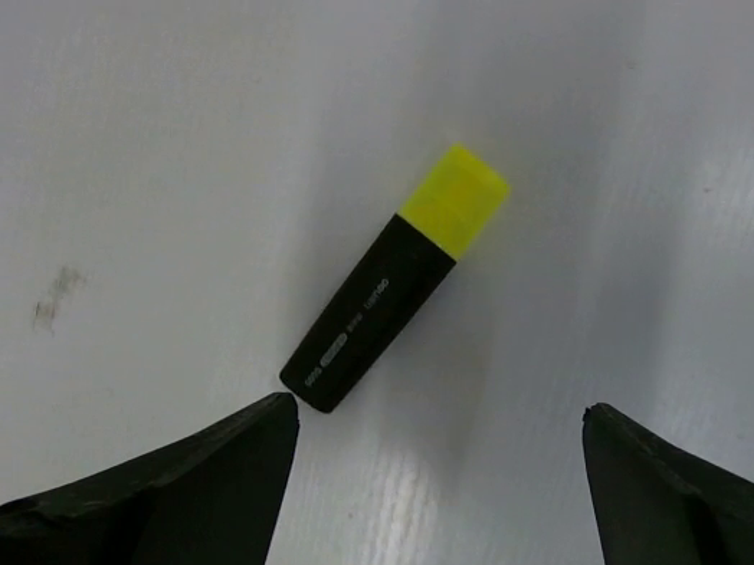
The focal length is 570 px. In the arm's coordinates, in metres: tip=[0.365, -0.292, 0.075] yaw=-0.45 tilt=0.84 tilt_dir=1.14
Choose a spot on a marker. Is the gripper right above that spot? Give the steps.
Marker: pixel (426, 237)
Spot straight below the gripper: (448, 387)
Offset right in the image ≈ -0.007 m
Offset up in the image ≈ 0.052 m
Image right, in the arm's axes = (cos(yaw), sin(yaw)) = (cos(-0.45), sin(-0.45)) = (0.900, -0.435)
Image up, in the arm's axes = (-sin(yaw), cos(yaw)) = (0.435, 0.900)
Move = offset right * image right + offset up * image up = -0.007 * (0.900, -0.435) + 0.052 * (0.435, 0.900) = (0.016, 0.050) m
New position = tip + move = (0.365, -0.292) + (0.016, 0.050) = (0.381, -0.242) m
Distance to move = sqrt(0.016^2 + 0.050^2) = 0.052 m
Lined up (within 0.02 m)? 0.052 >= 0.02, so no
